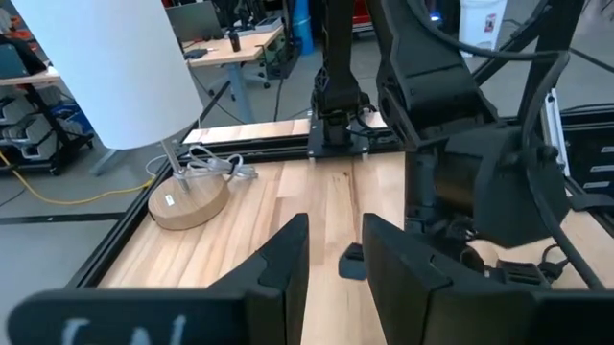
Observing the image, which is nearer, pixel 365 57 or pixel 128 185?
pixel 128 185

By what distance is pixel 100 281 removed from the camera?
1.540 ft

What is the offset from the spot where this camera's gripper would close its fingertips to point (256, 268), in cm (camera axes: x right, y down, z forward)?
(-2.1, 0.1, -4.4)

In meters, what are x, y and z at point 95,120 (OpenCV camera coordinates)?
(-0.293, -0.075, 0.420)

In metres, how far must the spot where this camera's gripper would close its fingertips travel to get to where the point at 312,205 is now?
0.431

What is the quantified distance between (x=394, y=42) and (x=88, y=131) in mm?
3378

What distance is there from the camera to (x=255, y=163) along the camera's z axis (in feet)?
2.203

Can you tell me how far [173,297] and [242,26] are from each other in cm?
253.7

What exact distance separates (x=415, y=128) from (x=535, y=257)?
291 mm

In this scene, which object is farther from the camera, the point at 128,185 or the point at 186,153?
the point at 128,185

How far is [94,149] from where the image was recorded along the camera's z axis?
2.784m

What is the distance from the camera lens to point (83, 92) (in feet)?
1.301

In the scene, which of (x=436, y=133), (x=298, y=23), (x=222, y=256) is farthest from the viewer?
(x=298, y=23)

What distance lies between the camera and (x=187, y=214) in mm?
522

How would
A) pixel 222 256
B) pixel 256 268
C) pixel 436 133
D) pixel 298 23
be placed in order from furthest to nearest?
pixel 298 23
pixel 222 256
pixel 436 133
pixel 256 268

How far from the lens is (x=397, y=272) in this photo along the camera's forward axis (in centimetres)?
7.4

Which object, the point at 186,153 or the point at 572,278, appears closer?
the point at 572,278

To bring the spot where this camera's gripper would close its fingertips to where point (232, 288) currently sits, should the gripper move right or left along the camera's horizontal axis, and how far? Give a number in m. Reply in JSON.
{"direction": "left", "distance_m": 0.024}

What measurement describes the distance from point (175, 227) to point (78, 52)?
0.293 meters

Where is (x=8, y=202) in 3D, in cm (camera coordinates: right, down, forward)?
(-223.5, 20.3, 228.1)

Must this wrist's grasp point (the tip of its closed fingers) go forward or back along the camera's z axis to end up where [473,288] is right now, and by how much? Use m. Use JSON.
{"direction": "back", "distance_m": 0.051}

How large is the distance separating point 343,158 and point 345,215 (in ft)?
0.536

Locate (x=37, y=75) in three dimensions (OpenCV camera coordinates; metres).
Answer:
(-1.734, -0.639, 1.961)

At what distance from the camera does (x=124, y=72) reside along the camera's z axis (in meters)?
0.389

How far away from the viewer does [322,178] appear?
596mm

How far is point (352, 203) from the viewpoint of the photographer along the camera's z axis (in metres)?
0.530

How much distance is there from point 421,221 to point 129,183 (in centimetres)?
248.6
